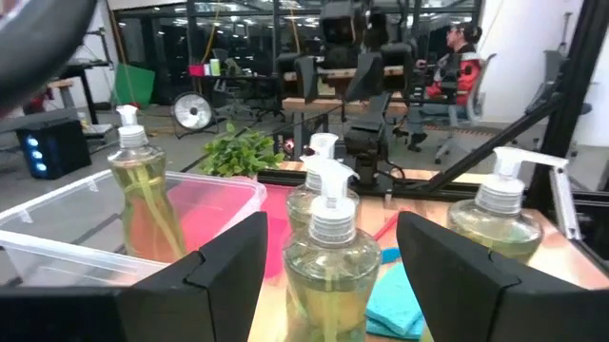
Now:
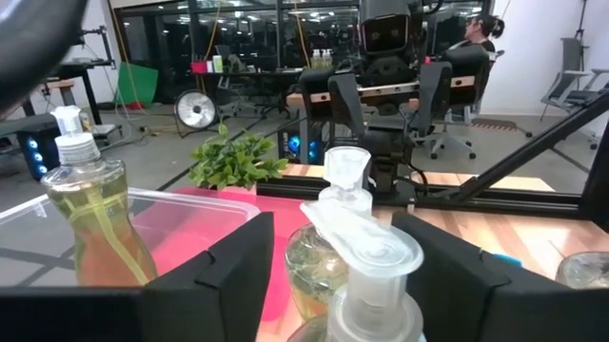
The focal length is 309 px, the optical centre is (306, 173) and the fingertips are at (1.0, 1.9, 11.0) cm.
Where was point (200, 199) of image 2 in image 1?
[218, 179]
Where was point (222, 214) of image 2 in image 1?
[236, 189]
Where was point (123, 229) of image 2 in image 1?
[161, 199]
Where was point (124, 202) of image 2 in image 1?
[162, 179]
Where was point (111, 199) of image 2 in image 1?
[154, 176]
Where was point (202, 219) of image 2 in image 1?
[220, 195]
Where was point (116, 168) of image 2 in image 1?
[158, 152]
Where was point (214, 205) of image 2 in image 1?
[230, 183]
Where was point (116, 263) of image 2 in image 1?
[155, 228]
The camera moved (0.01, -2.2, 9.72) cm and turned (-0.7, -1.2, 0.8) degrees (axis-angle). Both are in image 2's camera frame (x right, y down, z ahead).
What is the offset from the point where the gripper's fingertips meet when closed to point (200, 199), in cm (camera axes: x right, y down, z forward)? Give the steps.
In image 1: (218, 179)
Lens distortion: small
Corrected for the turn = (218, 179) rotated by (0.7, 1.2, -0.8) degrees = (225, 176)
Parallax in x = 225 − 200 = 25 px
Pixels from centre = 225 − 306 = -81 px
Depth = (focal length × move right − pixels from centre × move ahead) ÷ parallax = (309 × 0.01 − (-81) × 9.72) ÷ 25 = (3.09 − (-787.32)) ÷ 25 = 790.41 ÷ 25 = 31.6 cm
Right of the camera = (x − centre x) × depth ÷ focal length = (200 − 306) × 31.6 ÷ 309 = -10.8 cm
Down from the camera = (y − centre y) × depth ÷ focal length = (199 − 173) × 31.6 ÷ 309 = 2.7 cm
From the fingertips = (right, down, depth) − fingertips = (-10.8, 2.7, 31.6) − (1.0, 1.9, 11.0) = (-11.8, 0.8, 20.6) cm
Between the fingers? no
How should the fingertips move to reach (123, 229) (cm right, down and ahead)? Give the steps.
In image 1: (161, 199)
Lens distortion: small
Corrected for the turn = (161, 199) rotated by (0.7, 1.2, -0.8) degrees = (169, 197)
Parallax in x = 169 − 123 = 46 px
Pixels from centre = 169 − 306 = -137 px
Depth = (focal length × move right − pixels from centre × move ahead) ÷ parallax = (309 × 0.01 − (-137) × 9.72) ÷ 46 = (3.09 − (-1331.64)) ÷ 46 = 1334.73 ÷ 46 = 29.0 cm
Right of the camera ≈ -17.4 cm
Down from the camera ≈ 5.3 cm
From the fingertips = (right, down, depth) − fingertips = (-17.4, 5.3, 29.0) − (1.0, 1.9, 11.0) = (-18.4, 3.4, 18.0) cm
Between the fingers? no
